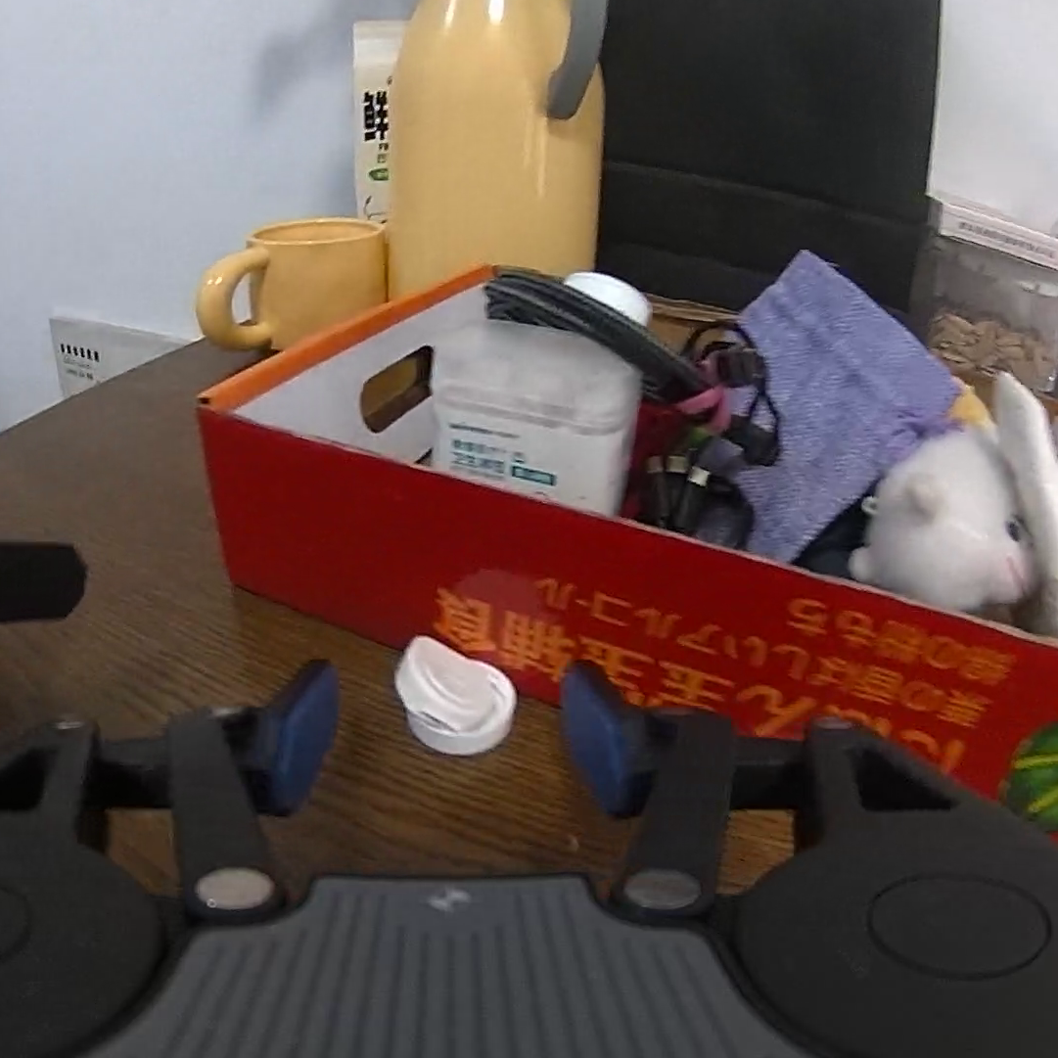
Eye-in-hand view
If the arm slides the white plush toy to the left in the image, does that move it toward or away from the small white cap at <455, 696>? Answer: Toward.
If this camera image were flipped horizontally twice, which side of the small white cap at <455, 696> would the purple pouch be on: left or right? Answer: Right.
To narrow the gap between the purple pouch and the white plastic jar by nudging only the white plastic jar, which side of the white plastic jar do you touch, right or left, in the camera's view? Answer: Left.
